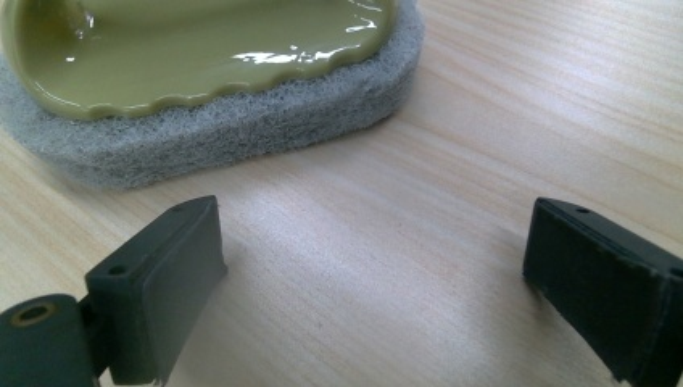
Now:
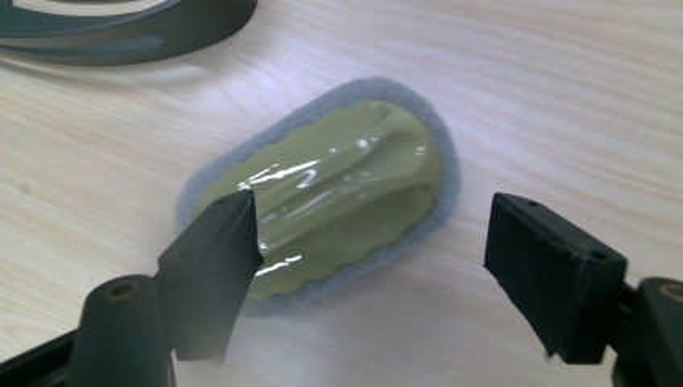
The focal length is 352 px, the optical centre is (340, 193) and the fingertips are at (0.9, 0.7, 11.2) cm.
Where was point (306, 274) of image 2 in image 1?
[166, 88]
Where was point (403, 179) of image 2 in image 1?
out of view
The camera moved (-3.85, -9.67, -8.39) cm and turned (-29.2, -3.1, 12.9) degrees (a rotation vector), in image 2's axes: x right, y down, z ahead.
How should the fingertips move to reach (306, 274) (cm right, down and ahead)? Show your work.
Match in image 1: (166, 88)
Lens distortion: small
Corrected for the turn = (166, 88) rotated by (29.2, 3.1, -12.9) degrees = (91, -96)
Shift in y = -96 - 274 = -370 px
Pixels from centre = -96 - 193 = -289 px
Depth = (focal length * move down - pixels from centre * move ahead) / shift = (352 * (-9.67) - (-289) * (-8.39)) / (-370) = (-3403.84 - 2424.71) / (-370) = -5828.55 / (-370) = 15.8 cm
Right of the camera = (x - centre x) * depth / focal length = (306 - 340) * 15.8 / 352 = -1.5 cm
Down from the camera = (y - centre y) * depth / focal length = (274 - 193) * 15.8 / 352 = 3.6 cm
Offset = (right, down, depth) - fingertips = (-1.5, 3.6, 15.8) - (0.9, 0.7, 11.2) = (-2.4, 2.9, 4.6) cm
Between the fingers? no
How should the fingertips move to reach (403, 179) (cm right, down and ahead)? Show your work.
Match in image 1: out of view, so can't triangulate
Estimated depth ≈ 14.5 cm
Right of the camera = (x - centre x) * depth / focal length = (403 - 340) * 14.5 / 352 = 2.6 cm
Down from the camera = (y - centre y) * depth / focal length = (179 - 193) * 14.5 / 352 = -0.6 cm
Offset = (right, down, depth) - fingertips = (2.6, -0.6, 14.5) - (0.9, 0.7, 11.2) = (1.7, -1.3, 3.3) cm
Between the fingers? no
